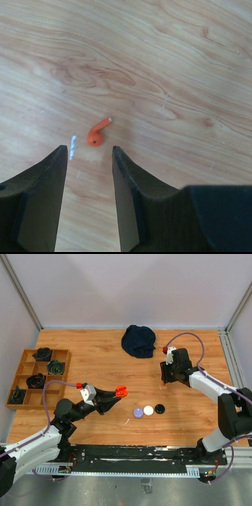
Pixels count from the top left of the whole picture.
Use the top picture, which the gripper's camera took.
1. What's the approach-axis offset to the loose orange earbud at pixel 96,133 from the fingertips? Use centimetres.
Looking down the gripper's axis, the fingertips are behind the loose orange earbud at pixel 96,133 by 4.2 centimetres.
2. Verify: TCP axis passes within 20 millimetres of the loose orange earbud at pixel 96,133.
nope
